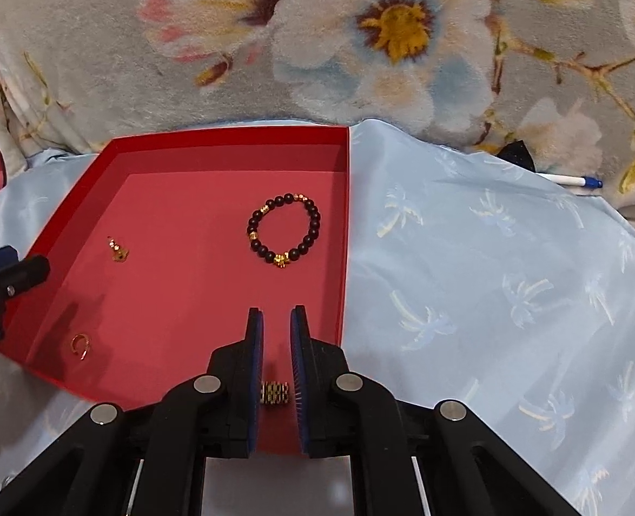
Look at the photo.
Q: Which one is closer up, the blue cloth seen at (491, 306) or the surface at (78, 63)?
A) the blue cloth seen at (491, 306)
B) the surface at (78, 63)
A: A) the blue cloth seen at (491, 306)
Q: What distance separates the surface at (331, 110) from the blue cloth seen at (491, 306)?
A) 13.0 centimetres
B) 25.0 centimetres
A: B) 25.0 centimetres
Q: Looking at this photo, would you say the surface at (8, 126) is nearer to the camera than the surface at (488, 462)?
A) No
B) Yes
A: A) No
Q: Is the surface at (85, 44) less than 17 centimetres out from the lens?
A) No
B) Yes
A: A) No
Q: Camera distance of the surface at (131, 20)?
A) 25.0 centimetres
B) 44.9 centimetres
A: A) 25.0 centimetres
Q: The surface at (131, 20) is how far from the surface at (85, 44)?
A) 35.2 centimetres
B) 8.3 centimetres
C) 17.1 centimetres
D) 4.0 centimetres
A: B) 8.3 centimetres
Q: Measure how far the surface at (539, 197) and the surface at (78, 63) are from each other.
A) 28.4 centimetres
B) 105.5 centimetres
C) 54.7 centimetres
D) 203.5 centimetres
A: C) 54.7 centimetres
